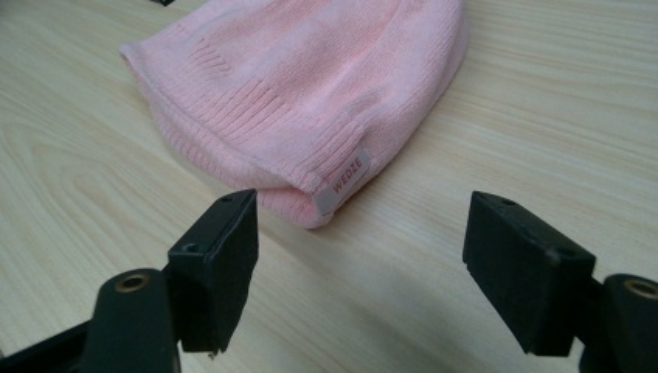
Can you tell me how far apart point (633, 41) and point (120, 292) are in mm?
260

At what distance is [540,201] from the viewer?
0.472 ft

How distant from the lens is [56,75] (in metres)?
0.258

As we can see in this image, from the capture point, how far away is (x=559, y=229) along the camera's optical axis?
13.5 cm

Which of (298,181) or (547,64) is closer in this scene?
(298,181)

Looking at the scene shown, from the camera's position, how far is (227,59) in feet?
0.646

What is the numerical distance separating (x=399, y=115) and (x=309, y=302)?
0.297ft

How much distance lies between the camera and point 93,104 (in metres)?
0.231

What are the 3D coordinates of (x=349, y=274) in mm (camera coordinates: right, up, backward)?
(9, -36, -140)

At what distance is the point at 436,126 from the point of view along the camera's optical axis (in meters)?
0.174

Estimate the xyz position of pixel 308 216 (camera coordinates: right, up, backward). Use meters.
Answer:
(-0.008, -0.012, -0.143)

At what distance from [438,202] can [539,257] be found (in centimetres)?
8.4

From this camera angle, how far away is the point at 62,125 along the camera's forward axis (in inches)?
8.83

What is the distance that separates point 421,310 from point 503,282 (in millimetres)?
54

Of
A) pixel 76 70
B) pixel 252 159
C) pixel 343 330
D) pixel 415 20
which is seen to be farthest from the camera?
pixel 76 70

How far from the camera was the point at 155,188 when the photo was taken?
0.594 feet

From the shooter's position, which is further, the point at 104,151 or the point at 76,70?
the point at 76,70

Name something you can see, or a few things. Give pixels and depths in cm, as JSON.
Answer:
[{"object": "small white label", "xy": [346, 177], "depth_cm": 13.8}]
